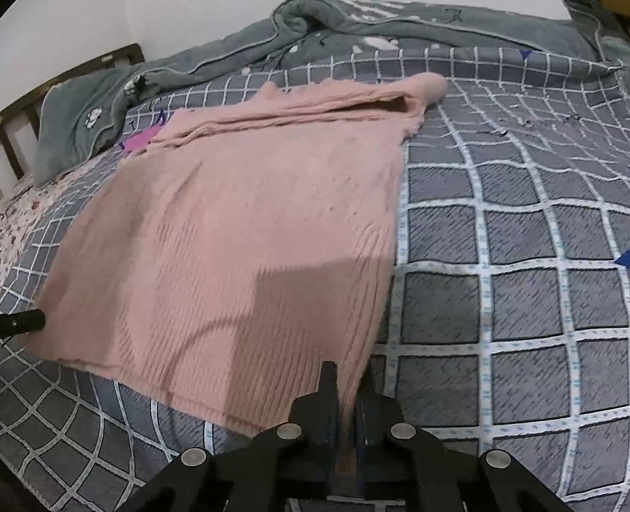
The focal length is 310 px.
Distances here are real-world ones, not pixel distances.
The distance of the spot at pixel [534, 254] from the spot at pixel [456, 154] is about 93 mm.
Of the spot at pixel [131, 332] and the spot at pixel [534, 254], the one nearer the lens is the spot at pixel [534, 254].
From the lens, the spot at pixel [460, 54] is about 388 mm away.
